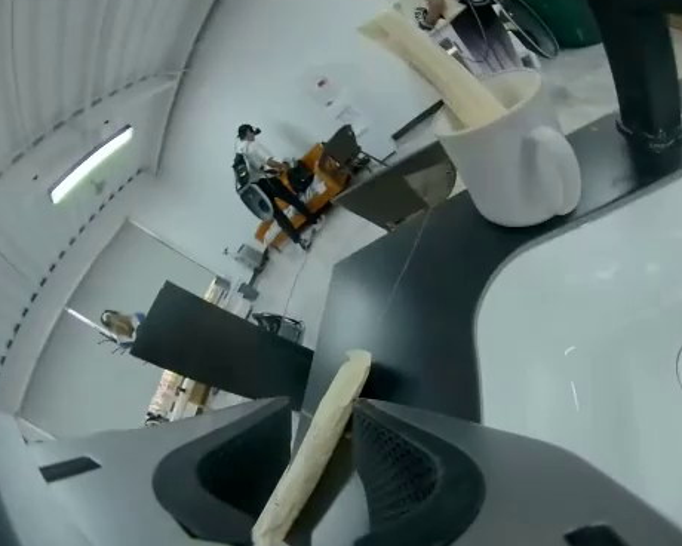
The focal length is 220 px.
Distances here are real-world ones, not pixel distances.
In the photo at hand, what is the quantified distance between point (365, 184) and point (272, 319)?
1.351 meters

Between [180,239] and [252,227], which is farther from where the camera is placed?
[252,227]

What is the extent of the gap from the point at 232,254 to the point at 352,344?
4.153m

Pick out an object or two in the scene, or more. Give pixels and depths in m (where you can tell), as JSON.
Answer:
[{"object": "black counter", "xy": [424, 279], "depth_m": 0.205}, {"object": "sink basin", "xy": [623, 322]}, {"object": "loose toothbrush", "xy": [306, 444]}, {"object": "white cup", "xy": [513, 160], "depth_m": 0.109}]

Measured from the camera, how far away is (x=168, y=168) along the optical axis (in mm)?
3107

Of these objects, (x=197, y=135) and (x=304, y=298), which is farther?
(x=197, y=135)

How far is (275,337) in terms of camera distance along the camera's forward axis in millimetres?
1243

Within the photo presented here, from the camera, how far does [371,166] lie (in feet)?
8.615

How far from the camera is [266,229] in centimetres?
345.3

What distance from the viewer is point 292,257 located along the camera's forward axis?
9.939 ft

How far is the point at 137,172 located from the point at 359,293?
15.454ft

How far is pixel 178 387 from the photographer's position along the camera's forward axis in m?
2.182

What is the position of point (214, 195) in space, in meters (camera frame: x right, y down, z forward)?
(-2.212, -1.408, 3.511)

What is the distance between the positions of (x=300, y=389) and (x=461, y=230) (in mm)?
1349

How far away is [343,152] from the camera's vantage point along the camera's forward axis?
6.751 feet

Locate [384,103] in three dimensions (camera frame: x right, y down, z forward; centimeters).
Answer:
(52.3, -194.0, 223.5)

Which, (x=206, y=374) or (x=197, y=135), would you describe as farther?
(x=197, y=135)

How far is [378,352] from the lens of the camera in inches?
7.85
